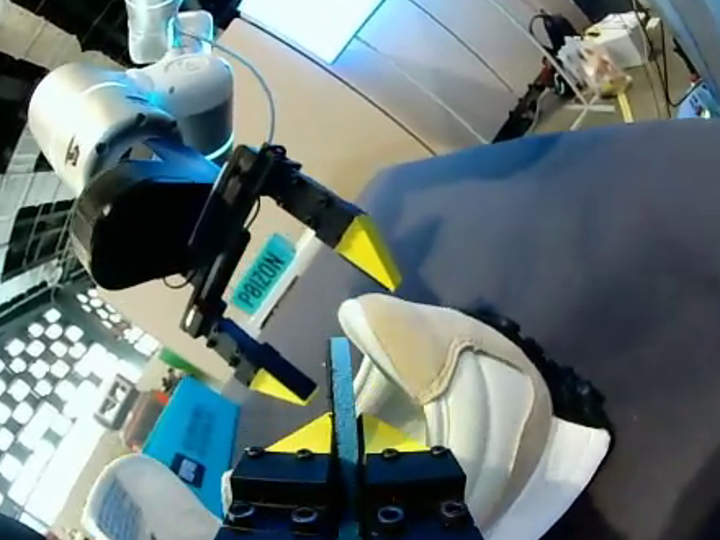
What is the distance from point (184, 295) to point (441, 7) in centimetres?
274.4

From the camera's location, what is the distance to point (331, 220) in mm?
167

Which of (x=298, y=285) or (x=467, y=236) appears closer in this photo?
(x=467, y=236)

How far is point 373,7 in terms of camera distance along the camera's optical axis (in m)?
1.352

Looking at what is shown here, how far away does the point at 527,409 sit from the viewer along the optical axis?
102 mm

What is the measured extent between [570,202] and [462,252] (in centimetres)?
12.2

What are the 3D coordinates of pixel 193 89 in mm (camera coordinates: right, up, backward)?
(-155, 173, -268)

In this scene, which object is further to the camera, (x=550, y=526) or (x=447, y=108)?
(x=447, y=108)

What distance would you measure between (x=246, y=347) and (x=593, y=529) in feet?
0.692

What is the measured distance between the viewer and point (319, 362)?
46.4cm

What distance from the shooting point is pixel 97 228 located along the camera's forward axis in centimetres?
12.0

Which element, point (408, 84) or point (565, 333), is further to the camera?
point (408, 84)

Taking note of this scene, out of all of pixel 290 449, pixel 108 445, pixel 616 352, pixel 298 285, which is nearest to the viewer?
pixel 290 449

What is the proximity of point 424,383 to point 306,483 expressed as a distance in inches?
1.76

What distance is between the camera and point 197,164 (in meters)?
0.195

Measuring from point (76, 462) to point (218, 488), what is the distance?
608.0 cm

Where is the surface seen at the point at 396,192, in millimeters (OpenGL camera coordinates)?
(71, 149, -652)

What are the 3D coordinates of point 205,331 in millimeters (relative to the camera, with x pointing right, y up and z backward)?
(-101, -40, -208)

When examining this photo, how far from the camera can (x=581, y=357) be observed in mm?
153

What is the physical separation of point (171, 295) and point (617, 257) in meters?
2.656

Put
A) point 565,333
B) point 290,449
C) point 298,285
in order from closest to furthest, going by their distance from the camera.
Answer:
1. point 290,449
2. point 565,333
3. point 298,285

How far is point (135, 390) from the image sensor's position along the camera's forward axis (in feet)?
9.772

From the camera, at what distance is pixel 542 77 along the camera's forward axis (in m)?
1.974
